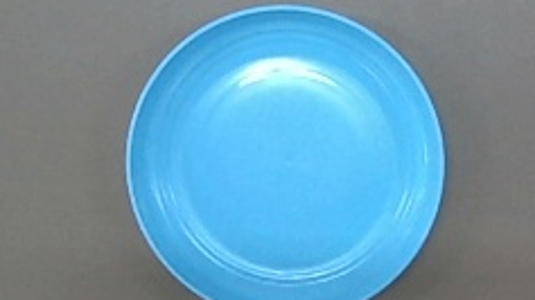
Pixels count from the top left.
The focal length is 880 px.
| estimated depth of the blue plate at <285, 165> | 0.561 m |
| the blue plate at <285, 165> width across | 0.200 m |
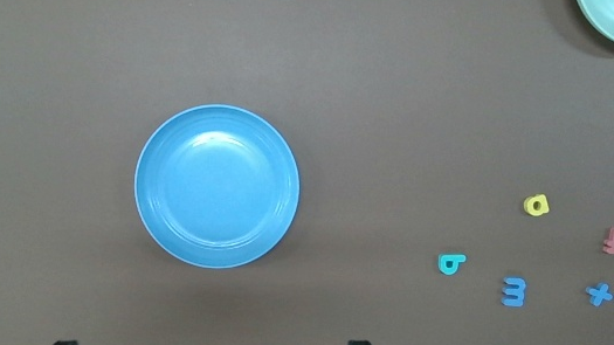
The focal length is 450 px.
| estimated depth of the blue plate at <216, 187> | 0.561 m |
